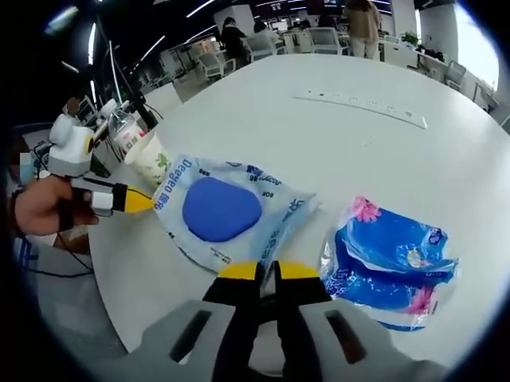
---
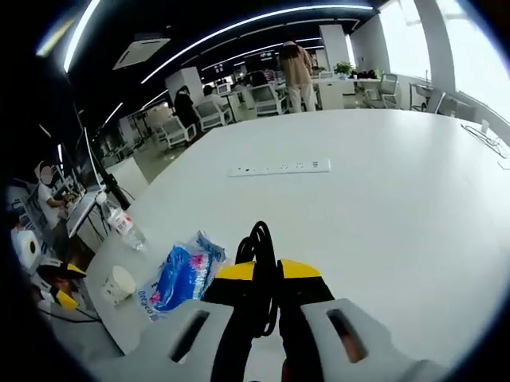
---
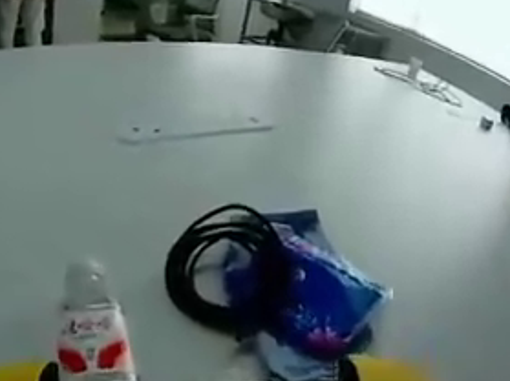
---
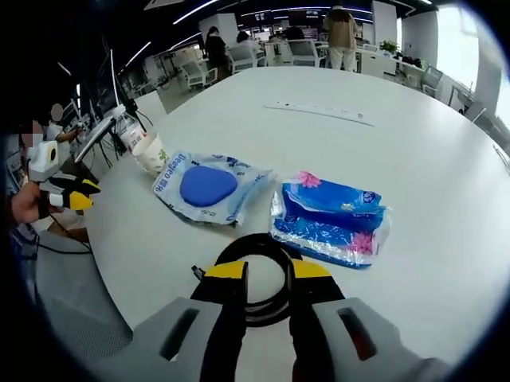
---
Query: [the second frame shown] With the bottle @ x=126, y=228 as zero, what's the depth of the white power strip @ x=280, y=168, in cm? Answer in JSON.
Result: {"answer_cm": 16.1}
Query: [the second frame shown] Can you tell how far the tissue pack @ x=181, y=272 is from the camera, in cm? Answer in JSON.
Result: {"answer_cm": 23.1}
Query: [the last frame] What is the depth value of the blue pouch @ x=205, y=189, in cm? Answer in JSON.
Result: {"answer_cm": 25.1}
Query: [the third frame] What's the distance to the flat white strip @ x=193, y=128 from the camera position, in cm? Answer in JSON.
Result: {"answer_cm": 61.5}
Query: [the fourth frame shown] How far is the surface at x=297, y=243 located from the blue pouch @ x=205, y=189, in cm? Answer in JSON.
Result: {"answer_cm": 15.7}
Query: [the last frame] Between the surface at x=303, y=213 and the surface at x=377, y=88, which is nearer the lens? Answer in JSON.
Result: {"answer": "surface at x=303, y=213"}
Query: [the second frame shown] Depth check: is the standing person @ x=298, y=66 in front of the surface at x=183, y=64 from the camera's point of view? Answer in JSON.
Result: {"answer": true}
